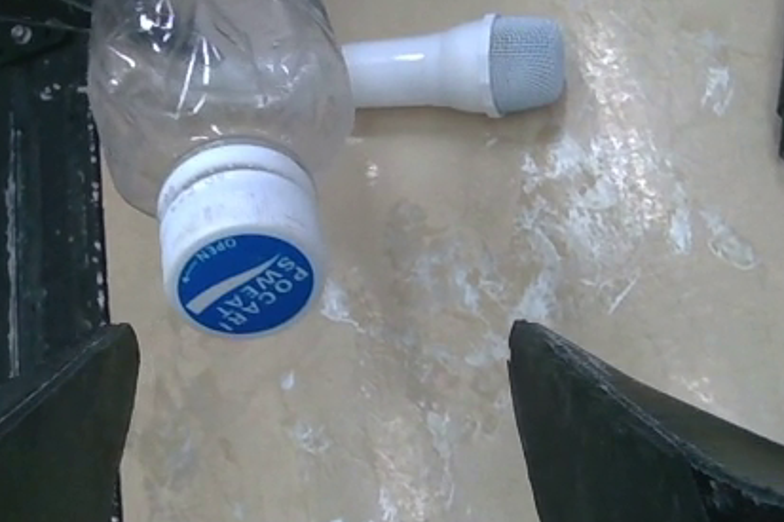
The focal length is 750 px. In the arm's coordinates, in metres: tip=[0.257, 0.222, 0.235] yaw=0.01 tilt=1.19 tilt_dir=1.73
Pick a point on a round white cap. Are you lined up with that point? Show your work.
Round white cap: at (242, 240)
Spot straight below the gripper: (319, 340)
Error right in the image ≈ -0.002 m
Error up in the image ≈ 0.012 m
Image right, in the arm's axes = (cos(yaw), sin(yaw)) = (cos(0.01), sin(0.01)) = (1.000, 0.010)
Image up, in the arm's axes = (-sin(yaw), cos(yaw)) = (-0.010, 1.000)
Move = error right * image right + error up * image up = -0.002 * (1.000, 0.010) + 0.012 * (-0.010, 1.000) = (-0.002, 0.012) m
Target = tip + move = (0.257, 0.222) + (-0.002, 0.012) = (0.255, 0.234) m
Distance to move = sqrt((-0.002)^2 + 0.012^2) = 0.012 m
Lined up (within 0.02 m)? 0.012 < 0.02, so yes
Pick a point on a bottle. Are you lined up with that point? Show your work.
Bottle: at (217, 69)
Spot straight below the gripper: (319, 340)
Error right in the image ≈ -0.013 m
Error up in the image ≈ 0.052 m
Image right, in the arm's axes = (cos(yaw), sin(yaw)) = (cos(0.01), sin(0.01)) = (1.000, 0.010)
Image up, in the arm's axes = (-sin(yaw), cos(yaw)) = (-0.010, 1.000)
Move = error right * image right + error up * image up = -0.013 * (1.000, 0.010) + 0.052 * (-0.010, 1.000) = (-0.014, 0.052) m
Target = tip + move = (0.257, 0.222) + (-0.014, 0.052) = (0.243, 0.274) m
Distance to move = sqrt((-0.014)^2 + 0.052^2) = 0.054 m
Lined up (within 0.02 m)? 0.054 >= 0.02, so no
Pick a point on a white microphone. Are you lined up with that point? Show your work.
White microphone: at (494, 67)
Spot straight below the gripper: (319, 340)
Error right in the image ≈ 0.020 m
Error up in the image ≈ 0.154 m
Image right, in the arm's axes = (cos(yaw), sin(yaw)) = (cos(0.01), sin(0.01)) = (1.000, 0.010)
Image up, in the arm's axes = (-sin(yaw), cos(yaw)) = (-0.010, 1.000)
Move = error right * image right + error up * image up = 0.020 * (1.000, 0.010) + 0.154 * (-0.010, 1.000) = (0.018, 0.154) m
Target = tip + move = (0.257, 0.222) + (0.018, 0.154) = (0.275, 0.376) m
Distance to move = sqrt(0.018^2 + 0.154^2) = 0.155 m
Lined up (within 0.02 m)? 0.155 >= 0.02, so no
